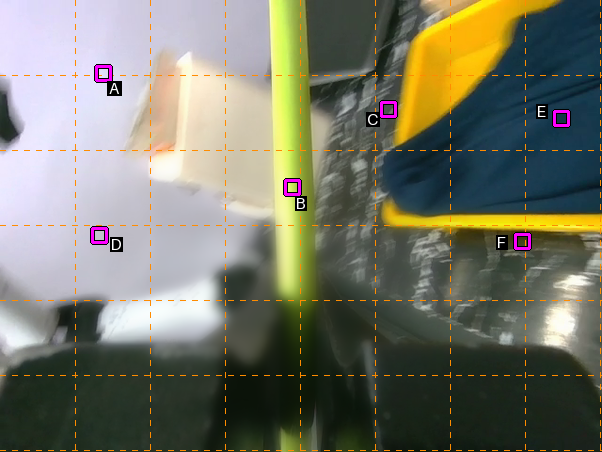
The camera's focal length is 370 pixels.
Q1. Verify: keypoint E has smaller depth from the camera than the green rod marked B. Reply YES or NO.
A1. NO

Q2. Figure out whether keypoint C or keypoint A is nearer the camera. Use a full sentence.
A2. Of the two, keypoint A and keypoint C, the one nearest the camera is keypoint C.

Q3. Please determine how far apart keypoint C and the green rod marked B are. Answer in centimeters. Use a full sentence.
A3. Going straight from keypoint C to the green rod marked B covers 51.0 centimetres.

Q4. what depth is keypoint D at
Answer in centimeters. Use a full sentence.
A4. Measured from the camera, keypoint D is 79.1 centimetres away.

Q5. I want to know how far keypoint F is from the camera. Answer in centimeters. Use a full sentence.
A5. Keypoint F sits 36.5 centimetres from the camera.

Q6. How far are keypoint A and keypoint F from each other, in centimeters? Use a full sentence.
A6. Taking depth into account, keypoint A and keypoint F are 80.2 centimetres apart.

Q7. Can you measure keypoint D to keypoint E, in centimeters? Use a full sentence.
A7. Measured point to point, keypoint D and keypoint E are 82.6 centimetres apart.

